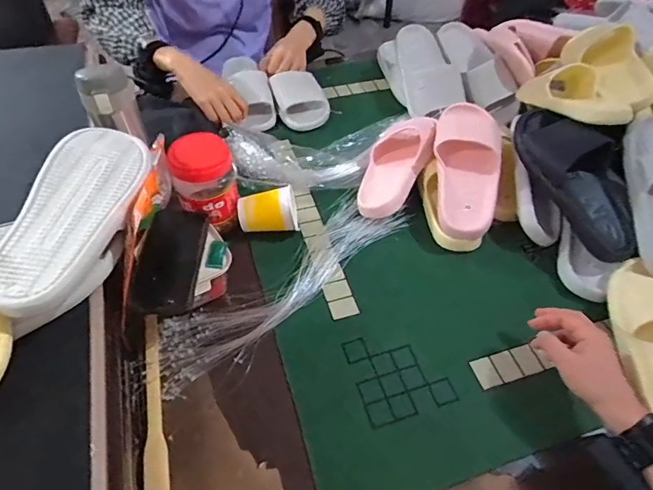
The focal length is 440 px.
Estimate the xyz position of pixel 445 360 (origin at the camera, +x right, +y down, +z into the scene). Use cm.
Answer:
(15.8, 15.2, 57.9)

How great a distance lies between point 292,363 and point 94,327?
232 millimetres

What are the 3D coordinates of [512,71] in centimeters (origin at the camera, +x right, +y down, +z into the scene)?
(37.2, -34.5, 86.9)

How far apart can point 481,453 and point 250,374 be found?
290 millimetres

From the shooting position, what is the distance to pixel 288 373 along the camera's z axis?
560 mm

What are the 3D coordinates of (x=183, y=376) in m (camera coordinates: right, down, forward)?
(-0.178, 0.165, 0.557)

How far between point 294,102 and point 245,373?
0.549 m

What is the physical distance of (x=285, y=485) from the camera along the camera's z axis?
1.590 feet

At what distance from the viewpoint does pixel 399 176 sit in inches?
28.84

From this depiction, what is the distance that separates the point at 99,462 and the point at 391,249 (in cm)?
45.9

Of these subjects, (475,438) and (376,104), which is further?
(376,104)

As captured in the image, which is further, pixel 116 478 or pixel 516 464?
pixel 516 464

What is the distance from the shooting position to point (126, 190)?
511 mm

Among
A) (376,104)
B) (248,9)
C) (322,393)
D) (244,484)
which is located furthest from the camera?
(248,9)

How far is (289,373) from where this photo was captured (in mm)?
560

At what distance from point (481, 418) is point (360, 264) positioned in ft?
0.866

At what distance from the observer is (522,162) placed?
690 millimetres

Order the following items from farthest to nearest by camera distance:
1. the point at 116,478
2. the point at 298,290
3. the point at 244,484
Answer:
1. the point at 298,290
2. the point at 244,484
3. the point at 116,478

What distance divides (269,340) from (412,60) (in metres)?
0.659

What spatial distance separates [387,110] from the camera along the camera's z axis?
92.2cm

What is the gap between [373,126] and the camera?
2.914 feet

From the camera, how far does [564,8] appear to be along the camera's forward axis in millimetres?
1159

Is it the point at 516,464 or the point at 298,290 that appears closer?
the point at 516,464
